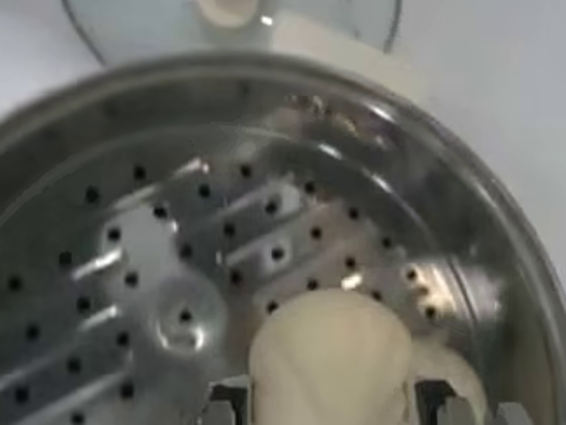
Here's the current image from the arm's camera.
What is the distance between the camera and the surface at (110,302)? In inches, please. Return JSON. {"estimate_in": 11}
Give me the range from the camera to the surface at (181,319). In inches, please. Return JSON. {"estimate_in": 11}
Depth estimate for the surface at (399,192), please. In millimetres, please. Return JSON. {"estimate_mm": 295}
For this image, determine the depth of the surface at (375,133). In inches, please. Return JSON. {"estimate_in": 10}
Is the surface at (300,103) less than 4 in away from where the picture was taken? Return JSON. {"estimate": false}
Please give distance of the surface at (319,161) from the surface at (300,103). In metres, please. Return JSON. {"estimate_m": 0.05}
